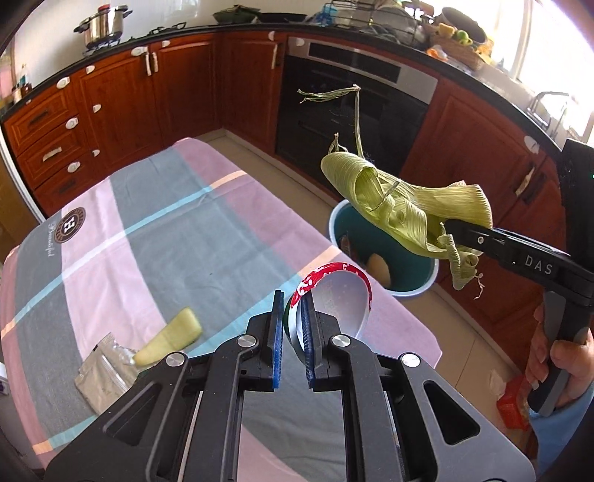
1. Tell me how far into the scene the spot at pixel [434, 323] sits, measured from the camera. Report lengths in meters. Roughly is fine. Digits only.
0.75
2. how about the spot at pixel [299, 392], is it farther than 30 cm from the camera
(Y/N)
N.
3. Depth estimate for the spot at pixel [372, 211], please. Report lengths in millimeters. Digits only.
128
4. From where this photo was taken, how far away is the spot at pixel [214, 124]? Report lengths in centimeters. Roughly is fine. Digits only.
125
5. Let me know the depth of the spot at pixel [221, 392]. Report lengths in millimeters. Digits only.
49
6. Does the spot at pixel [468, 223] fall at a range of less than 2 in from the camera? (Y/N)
N.
